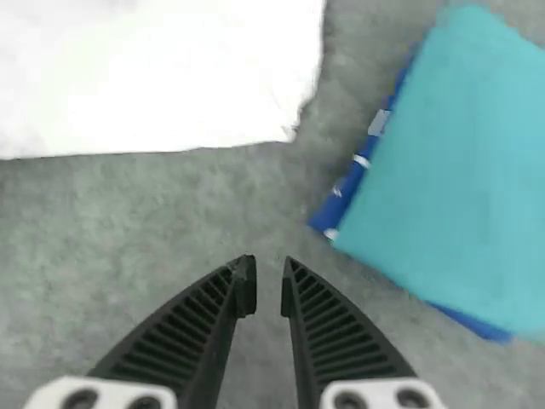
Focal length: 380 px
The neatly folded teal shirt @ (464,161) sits 22.9 cm from the camera.
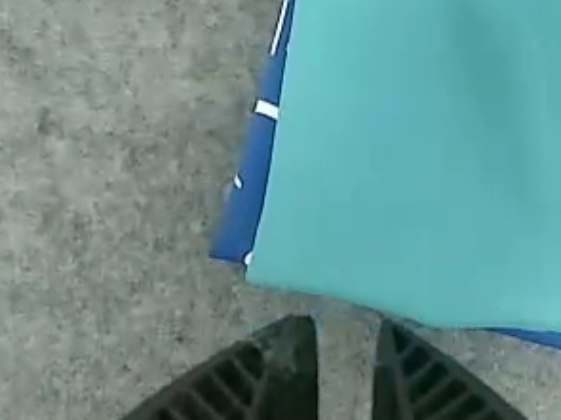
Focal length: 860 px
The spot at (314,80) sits 27.1 cm from the camera.
